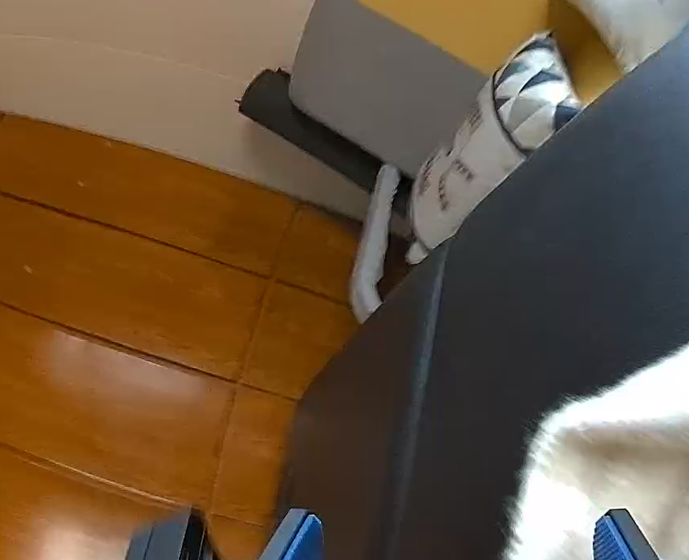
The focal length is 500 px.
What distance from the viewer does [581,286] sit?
0.898 ft

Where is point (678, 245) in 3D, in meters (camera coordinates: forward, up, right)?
(0.205, 0.025, 0.162)

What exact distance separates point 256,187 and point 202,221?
0.261 meters

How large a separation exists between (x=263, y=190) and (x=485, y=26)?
109.6cm

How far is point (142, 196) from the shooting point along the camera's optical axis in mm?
1664

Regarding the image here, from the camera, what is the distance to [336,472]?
655mm

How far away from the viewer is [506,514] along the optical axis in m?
0.256

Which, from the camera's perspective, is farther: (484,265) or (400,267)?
(400,267)

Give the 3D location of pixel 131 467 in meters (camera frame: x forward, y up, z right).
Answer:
(1.204, -0.471, -0.614)

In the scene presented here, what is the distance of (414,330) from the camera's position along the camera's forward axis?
0.546 metres

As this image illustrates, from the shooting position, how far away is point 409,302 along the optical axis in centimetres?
60.6

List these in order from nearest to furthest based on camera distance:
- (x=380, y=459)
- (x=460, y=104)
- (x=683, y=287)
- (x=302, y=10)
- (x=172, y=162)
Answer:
(x=683, y=287), (x=380, y=459), (x=460, y=104), (x=302, y=10), (x=172, y=162)

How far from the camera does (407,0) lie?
0.958 metres

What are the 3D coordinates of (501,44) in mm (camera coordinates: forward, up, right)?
(941, 524, 301)

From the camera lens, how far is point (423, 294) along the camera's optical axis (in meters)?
0.563

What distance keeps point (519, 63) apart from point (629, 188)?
694 millimetres

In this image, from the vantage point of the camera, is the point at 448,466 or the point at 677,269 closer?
the point at 677,269

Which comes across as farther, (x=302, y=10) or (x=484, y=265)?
(x=302, y=10)

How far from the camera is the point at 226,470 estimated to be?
4.174 ft

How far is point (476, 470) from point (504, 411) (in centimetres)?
4.7

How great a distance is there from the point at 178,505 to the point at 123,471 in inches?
7.23

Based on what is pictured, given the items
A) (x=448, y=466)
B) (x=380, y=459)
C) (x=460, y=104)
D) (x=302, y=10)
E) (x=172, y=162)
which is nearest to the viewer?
(x=448, y=466)

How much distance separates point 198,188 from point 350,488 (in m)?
1.438
